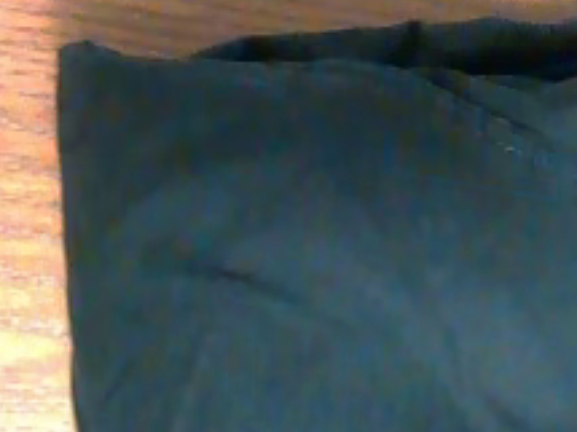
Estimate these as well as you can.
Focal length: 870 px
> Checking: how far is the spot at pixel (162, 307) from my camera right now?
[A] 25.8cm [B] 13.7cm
[A]
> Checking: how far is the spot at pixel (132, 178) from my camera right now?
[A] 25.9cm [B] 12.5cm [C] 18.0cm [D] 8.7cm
[A]
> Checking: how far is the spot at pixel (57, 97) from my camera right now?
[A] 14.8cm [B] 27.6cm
[B]
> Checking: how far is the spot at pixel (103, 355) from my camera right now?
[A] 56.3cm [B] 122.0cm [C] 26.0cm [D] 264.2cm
[C]
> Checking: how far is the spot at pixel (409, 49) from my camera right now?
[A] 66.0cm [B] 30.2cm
[B]
